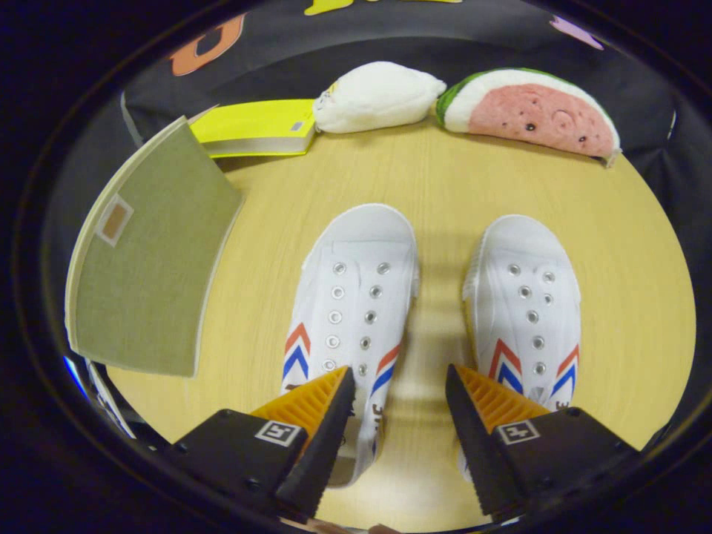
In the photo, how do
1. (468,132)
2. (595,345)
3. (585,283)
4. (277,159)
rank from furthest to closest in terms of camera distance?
(277,159), (468,132), (585,283), (595,345)

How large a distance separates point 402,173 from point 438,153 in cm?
6.5

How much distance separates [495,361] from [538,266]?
3.16 inches

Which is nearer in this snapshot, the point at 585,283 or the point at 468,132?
the point at 585,283

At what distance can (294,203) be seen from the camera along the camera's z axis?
0.885 feet

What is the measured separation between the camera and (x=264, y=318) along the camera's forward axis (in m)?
0.211

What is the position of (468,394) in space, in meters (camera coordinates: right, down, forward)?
(0.052, 0.073, 0.091)

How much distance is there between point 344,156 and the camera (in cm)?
29.2

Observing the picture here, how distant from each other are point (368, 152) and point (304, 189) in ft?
0.333

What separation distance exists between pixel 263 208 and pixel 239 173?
0.148 meters

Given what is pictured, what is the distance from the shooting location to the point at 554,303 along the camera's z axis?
113 millimetres

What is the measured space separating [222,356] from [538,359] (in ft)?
0.896

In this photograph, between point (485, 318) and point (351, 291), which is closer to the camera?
point (485, 318)

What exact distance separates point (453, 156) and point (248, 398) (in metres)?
0.381

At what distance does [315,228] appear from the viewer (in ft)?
0.795

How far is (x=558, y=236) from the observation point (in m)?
0.169

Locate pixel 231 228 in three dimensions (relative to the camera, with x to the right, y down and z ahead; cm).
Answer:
(-16.5, -5.6, 27.8)

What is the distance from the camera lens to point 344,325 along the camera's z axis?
0.497ft

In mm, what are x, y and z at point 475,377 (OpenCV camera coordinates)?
(64, 72, 108)

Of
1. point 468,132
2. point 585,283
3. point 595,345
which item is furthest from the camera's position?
point 468,132

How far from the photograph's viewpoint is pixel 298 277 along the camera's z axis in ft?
0.725

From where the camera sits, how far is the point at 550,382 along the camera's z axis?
0.089 metres

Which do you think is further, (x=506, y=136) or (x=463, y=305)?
(x=506, y=136)
